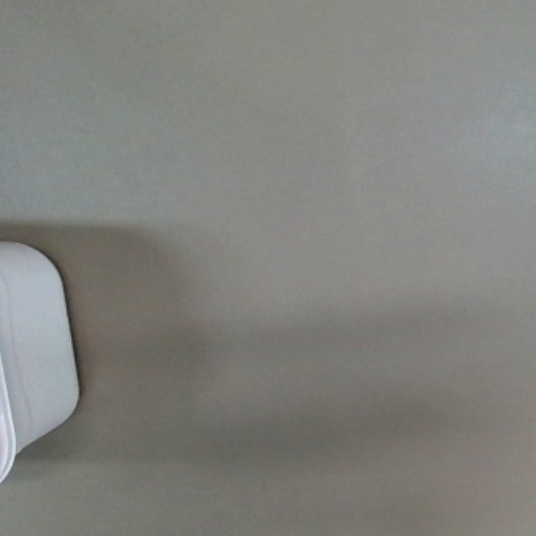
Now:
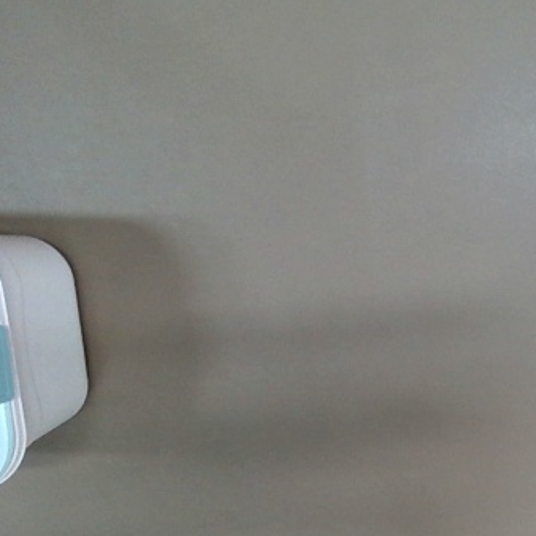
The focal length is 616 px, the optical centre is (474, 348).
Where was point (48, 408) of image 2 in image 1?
[38, 414]
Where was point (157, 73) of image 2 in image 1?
[142, 77]
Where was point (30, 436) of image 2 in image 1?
[20, 443]
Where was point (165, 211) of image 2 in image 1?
[153, 215]
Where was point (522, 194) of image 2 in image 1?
[509, 192]
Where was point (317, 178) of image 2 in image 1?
[304, 179]
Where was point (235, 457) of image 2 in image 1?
[228, 460]
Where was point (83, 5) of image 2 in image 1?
[65, 10]
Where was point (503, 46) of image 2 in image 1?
[487, 44]
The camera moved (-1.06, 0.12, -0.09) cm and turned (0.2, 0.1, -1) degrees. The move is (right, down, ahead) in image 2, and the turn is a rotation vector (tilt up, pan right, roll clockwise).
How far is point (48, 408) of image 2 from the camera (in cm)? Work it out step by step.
Match in image 1: (38, 414)
Lens distortion: too large to triangulate
Depth ~ 57.1 cm
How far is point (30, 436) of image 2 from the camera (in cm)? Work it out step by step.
Match in image 1: (20, 443)
Lens distortion: too large to triangulate
Depth ~ 55.0 cm
